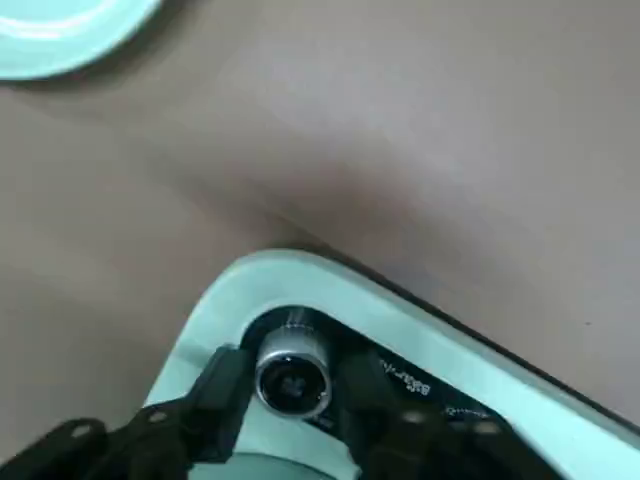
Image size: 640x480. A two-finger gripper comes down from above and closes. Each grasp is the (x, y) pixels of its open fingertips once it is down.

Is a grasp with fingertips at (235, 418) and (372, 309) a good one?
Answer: Yes

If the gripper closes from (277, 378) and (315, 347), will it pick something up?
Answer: No

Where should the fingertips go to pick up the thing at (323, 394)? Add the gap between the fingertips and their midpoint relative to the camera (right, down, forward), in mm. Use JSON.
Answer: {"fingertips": [[231, 344], [359, 379]], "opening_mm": 56, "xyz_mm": [-12, 50, 163]}

